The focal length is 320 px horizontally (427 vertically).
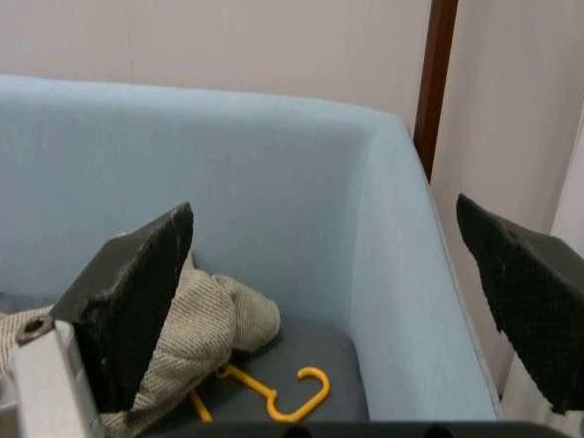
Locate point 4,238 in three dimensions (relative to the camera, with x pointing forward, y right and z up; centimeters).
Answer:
(76.9, -68.6, -3.4)

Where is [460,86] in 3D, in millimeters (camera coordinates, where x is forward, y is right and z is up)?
(692, 370, 219)

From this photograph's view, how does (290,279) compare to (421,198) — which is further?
(290,279)

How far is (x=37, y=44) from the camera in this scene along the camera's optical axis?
2.650 feet

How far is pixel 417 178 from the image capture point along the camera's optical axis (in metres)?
0.553

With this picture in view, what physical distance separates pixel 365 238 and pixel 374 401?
23.2 centimetres

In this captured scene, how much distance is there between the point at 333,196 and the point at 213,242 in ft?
0.927

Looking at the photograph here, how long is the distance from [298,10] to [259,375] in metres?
0.607

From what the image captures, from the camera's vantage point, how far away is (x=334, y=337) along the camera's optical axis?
670mm

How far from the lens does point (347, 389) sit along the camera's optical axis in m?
0.557

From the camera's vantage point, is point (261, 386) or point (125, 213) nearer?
point (261, 386)

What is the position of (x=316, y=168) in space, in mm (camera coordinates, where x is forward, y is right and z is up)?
(686, 52, 82)

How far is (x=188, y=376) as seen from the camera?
443 millimetres

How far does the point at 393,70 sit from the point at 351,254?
351mm

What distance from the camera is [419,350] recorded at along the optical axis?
0.375m

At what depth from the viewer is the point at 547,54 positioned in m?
0.672

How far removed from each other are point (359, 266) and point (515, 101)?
17.94 inches

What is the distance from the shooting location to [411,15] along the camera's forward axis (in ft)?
2.408

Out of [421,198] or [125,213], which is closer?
[421,198]

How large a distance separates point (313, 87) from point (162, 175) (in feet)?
1.273

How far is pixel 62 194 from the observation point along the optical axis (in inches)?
29.13
